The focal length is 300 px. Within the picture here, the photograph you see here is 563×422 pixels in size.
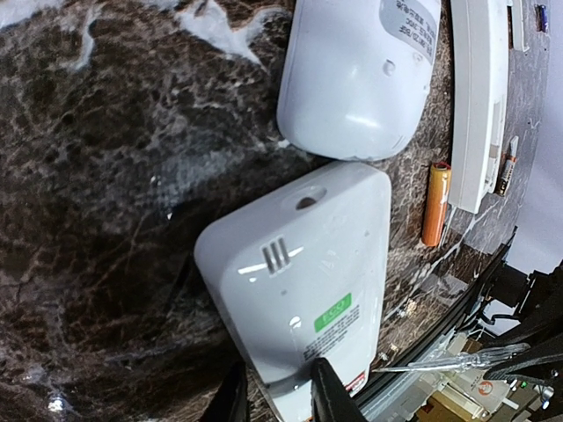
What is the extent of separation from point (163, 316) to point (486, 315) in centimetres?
53.7

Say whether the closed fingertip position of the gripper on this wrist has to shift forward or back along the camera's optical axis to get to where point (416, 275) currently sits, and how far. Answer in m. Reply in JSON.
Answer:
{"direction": "forward", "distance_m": 0.073}

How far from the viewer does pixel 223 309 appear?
6.4 cm

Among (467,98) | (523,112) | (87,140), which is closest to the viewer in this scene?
(87,140)

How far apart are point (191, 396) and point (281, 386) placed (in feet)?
0.104

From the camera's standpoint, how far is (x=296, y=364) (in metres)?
0.086

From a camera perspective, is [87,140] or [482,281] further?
[482,281]

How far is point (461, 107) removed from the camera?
4.54 inches

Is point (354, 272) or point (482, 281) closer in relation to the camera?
point (354, 272)

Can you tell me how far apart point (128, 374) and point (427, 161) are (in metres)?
0.141

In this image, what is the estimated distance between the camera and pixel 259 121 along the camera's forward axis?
6.7cm

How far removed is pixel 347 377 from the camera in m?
0.117

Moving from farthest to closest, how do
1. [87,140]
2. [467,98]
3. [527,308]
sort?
[527,308] > [467,98] > [87,140]

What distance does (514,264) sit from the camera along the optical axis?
22.10 inches

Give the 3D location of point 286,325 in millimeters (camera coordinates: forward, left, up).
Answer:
(76, -3, -30)

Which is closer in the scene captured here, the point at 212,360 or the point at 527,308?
the point at 212,360

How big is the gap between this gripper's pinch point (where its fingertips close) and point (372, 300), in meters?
0.041

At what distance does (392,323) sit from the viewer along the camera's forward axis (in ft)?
0.570

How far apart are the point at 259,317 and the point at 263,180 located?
3.3 cm

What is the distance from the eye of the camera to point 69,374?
5.8 centimetres

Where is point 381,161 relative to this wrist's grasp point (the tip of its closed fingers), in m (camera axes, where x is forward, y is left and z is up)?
(0.009, -0.035, 0.072)

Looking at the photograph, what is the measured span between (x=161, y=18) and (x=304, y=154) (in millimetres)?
49

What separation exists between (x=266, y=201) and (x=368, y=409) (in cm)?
26.1

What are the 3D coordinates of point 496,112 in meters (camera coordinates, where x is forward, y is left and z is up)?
(0.122, -0.116, 0.052)

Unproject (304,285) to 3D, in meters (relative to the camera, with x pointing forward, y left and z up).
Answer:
(0.074, -0.008, -0.018)

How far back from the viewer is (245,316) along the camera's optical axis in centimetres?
6.7

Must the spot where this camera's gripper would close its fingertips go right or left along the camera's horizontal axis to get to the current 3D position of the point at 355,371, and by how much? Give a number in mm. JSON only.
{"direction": "right", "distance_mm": 35}
